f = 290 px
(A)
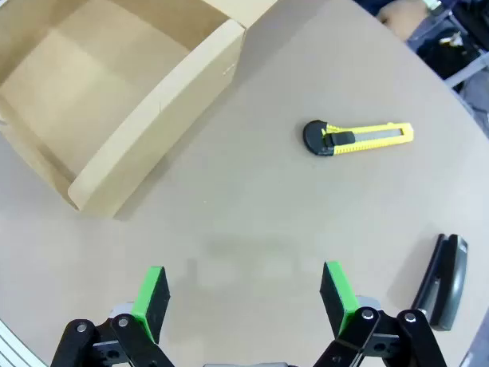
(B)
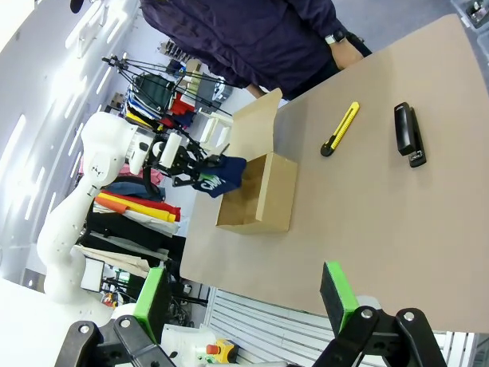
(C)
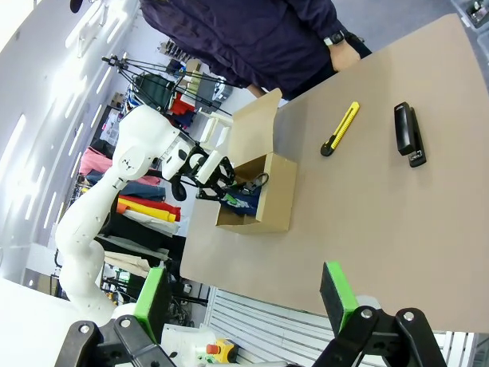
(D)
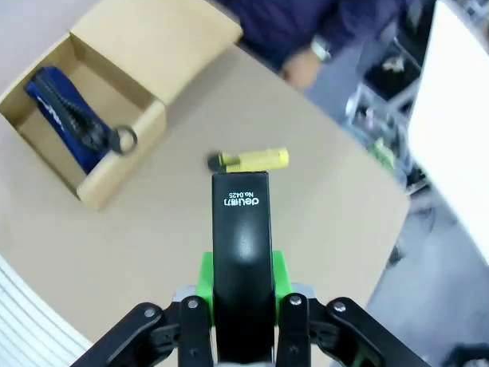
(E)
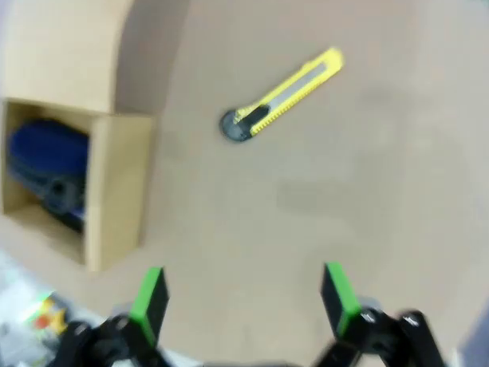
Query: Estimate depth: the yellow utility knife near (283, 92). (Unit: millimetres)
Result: 292 mm, roughly.
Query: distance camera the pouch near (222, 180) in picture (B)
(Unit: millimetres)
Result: Approximately 723 mm.
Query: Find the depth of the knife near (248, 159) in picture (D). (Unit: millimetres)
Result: The depth is 497 mm.
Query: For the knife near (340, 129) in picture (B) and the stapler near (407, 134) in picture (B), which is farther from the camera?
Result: The knife.
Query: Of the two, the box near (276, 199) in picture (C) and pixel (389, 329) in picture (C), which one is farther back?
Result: That's the box near (276, 199) in picture (C).
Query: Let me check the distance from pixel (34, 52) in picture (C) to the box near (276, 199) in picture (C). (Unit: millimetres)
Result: That's roughly 3272 mm.
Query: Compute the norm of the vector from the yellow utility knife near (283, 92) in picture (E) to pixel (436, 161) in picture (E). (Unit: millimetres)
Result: roughly 186 mm
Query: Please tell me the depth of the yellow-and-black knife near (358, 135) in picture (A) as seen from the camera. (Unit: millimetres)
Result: It's roughly 295 mm from the lens.
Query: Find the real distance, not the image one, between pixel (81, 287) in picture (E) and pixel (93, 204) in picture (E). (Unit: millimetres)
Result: I get 268 mm.
